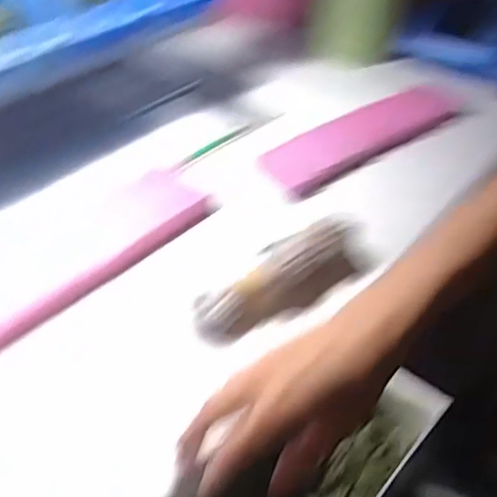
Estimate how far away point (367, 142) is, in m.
0.646
